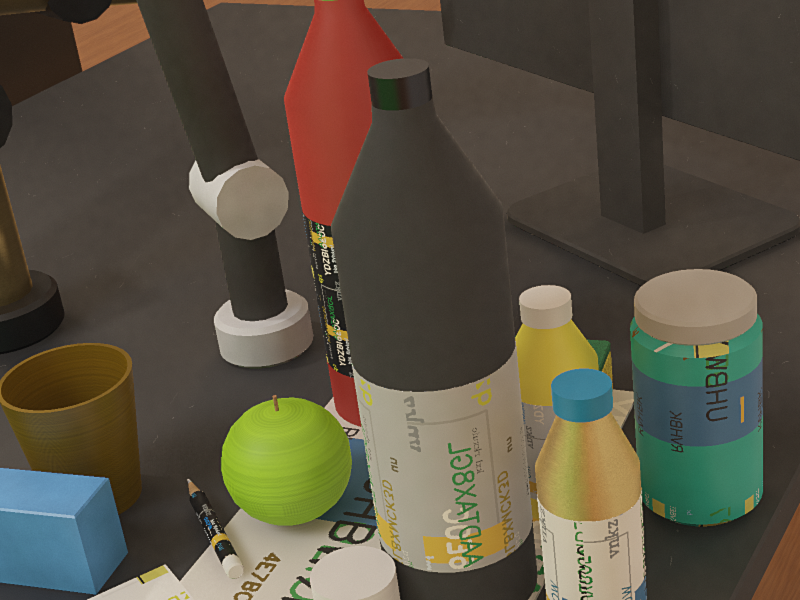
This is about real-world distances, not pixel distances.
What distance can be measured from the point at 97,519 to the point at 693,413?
1.180 ft

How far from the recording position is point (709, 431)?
0.800 meters

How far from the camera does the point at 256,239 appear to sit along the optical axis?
3.415 feet

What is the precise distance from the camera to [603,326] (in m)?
1.069

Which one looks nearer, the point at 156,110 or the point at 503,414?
the point at 503,414

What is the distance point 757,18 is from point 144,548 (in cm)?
57.2

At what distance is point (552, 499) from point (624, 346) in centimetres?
35.2

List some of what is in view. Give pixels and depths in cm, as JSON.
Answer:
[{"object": "cup", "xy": [82, 427], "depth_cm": 87.4}, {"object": "monitor", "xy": [637, 84], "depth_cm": 112.1}]

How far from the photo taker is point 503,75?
1.623m

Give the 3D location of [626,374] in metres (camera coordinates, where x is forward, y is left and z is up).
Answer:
(1.003, -0.162, -0.053)

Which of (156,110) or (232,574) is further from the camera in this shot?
(156,110)

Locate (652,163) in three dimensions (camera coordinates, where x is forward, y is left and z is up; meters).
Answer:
(1.159, -0.209, 0.113)

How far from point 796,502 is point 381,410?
309 mm

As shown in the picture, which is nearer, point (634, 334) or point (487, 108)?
point (634, 334)

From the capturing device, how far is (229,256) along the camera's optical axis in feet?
3.440

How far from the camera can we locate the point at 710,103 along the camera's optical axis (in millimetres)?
1095

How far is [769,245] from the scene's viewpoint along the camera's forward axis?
1.147m

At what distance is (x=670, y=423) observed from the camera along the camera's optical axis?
805 millimetres
